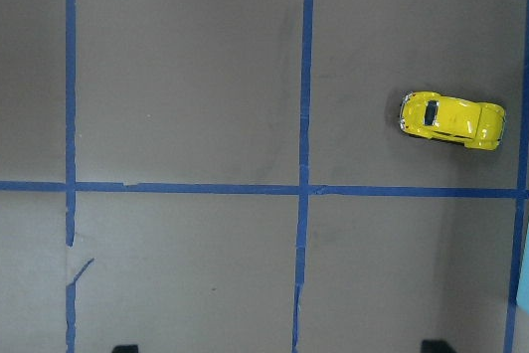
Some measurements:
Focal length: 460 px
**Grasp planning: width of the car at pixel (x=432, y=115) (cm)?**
4.3 cm

